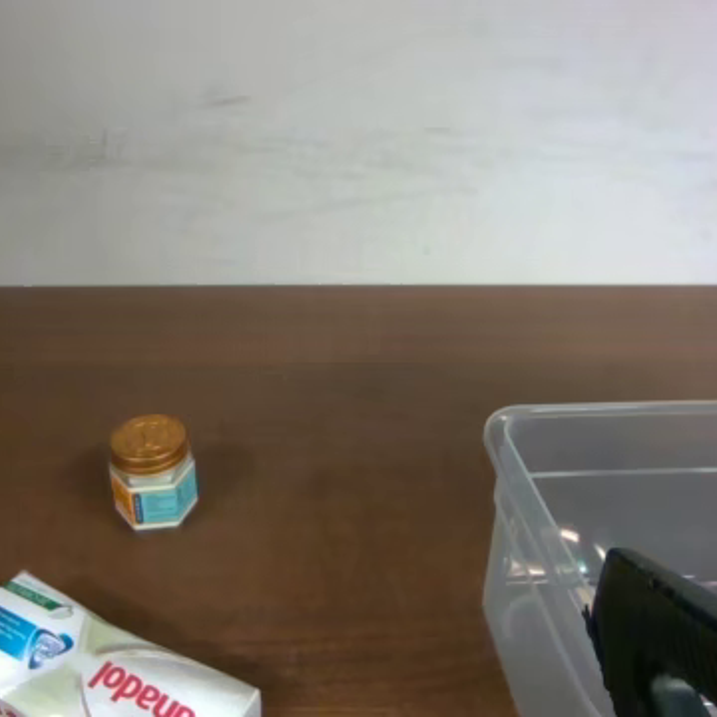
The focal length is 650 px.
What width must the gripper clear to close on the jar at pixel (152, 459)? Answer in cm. 4.2 cm
